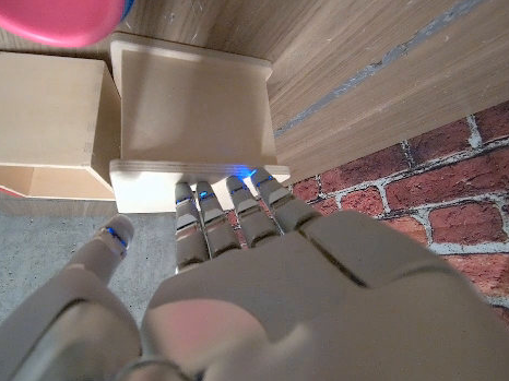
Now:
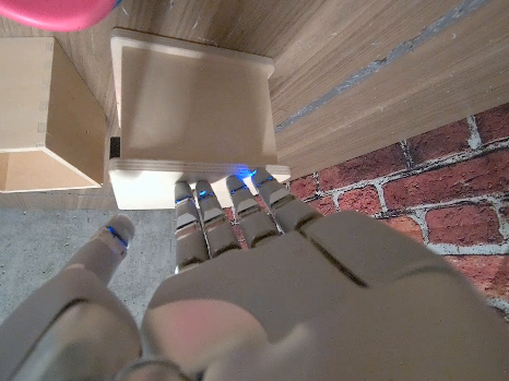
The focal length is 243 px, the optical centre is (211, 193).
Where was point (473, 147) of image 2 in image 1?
[474, 146]
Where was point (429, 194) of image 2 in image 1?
[432, 194]
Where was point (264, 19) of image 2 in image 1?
[261, 28]
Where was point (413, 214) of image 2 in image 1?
[416, 214]
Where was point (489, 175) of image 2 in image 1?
[491, 173]
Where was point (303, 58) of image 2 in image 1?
[299, 63]
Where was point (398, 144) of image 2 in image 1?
[398, 145]
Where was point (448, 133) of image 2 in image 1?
[448, 133]
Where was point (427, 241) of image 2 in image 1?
[431, 241]
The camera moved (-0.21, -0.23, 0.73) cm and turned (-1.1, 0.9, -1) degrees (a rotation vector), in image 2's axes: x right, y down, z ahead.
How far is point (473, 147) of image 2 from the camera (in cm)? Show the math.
Match in image 1: (474, 146)
Lens distortion: small
With the camera's turn undone = (474, 146) rotated by (1.1, -0.9, 1) degrees = (468, 146)
Shift in x = 468 - 473 = -5 px, too small to triangulate
Depth by eye ≈ 38.0 cm
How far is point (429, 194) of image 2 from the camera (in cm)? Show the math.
Match in image 1: (432, 194)
Lens distortion: small
With the camera's turn undone = (432, 194) rotated by (1.1, -0.9, 1) degrees = (425, 193)
Shift in x = 425 - 429 = -4 px, too small to triangulate
Depth by eye ≈ 42.6 cm
